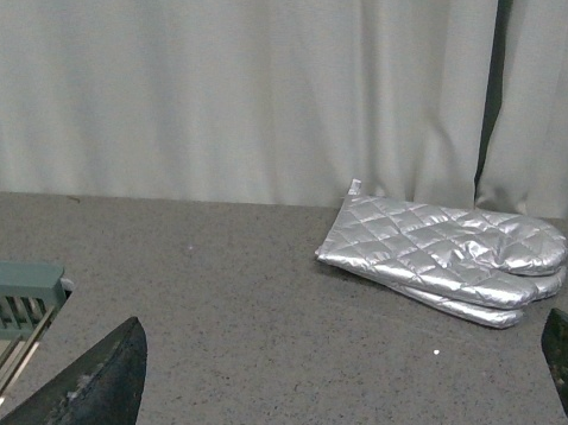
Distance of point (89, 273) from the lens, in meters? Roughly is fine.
0.53
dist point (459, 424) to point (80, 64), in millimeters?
567
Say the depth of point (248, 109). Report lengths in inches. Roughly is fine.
24
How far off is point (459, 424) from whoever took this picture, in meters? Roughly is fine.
0.37
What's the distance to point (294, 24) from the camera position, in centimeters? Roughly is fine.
55
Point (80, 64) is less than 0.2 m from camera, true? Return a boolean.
False
